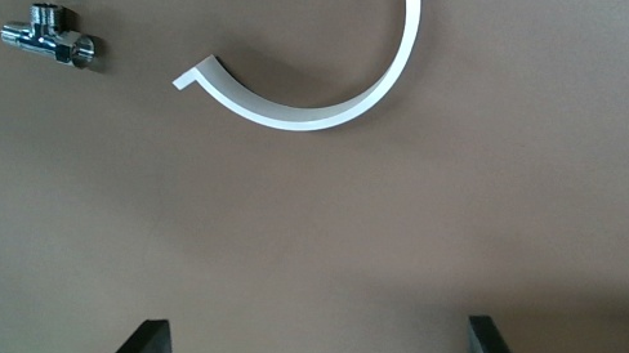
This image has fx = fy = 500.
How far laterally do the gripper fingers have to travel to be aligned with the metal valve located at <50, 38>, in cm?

left by 20.0cm

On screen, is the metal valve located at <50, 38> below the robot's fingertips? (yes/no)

no

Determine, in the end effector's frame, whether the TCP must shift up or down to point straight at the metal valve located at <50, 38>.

up

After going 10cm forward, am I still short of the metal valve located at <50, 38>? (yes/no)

yes

